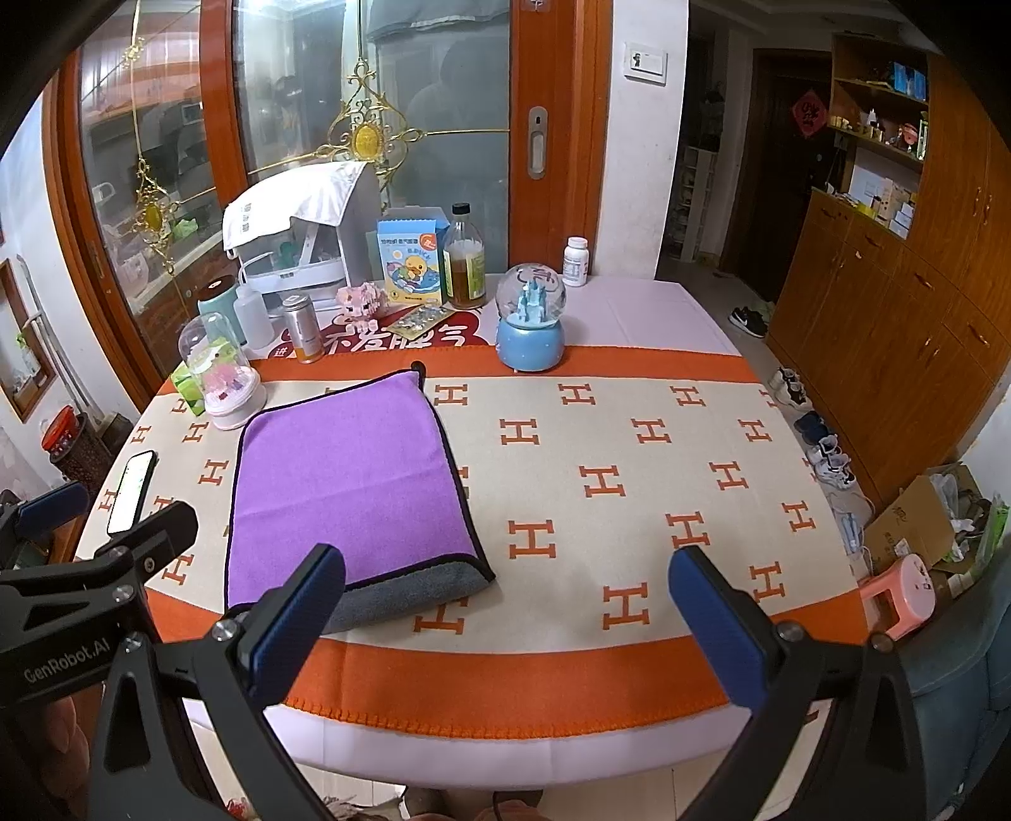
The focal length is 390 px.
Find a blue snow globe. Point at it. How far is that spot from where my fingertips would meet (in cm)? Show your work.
Where the fingertips would meet: pixel (510, 540), depth ≈ 12.9 cm
Blue snow globe: pixel (531, 289), depth ≈ 50.6 cm
Forward = object depth − fingertip depth = 50.6 − 12.9 = 37.7 cm
Right of the fingertips ≈ 3.2 cm
Down from the fingertips ≈ -23.6 cm
Straight-line distance = √(forward² + right² + down²) = √(37.7² + 3.2² + (-23.6)²) = 44.6 cm
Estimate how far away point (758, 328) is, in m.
2.036
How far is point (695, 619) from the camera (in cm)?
9.2
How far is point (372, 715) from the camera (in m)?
0.258
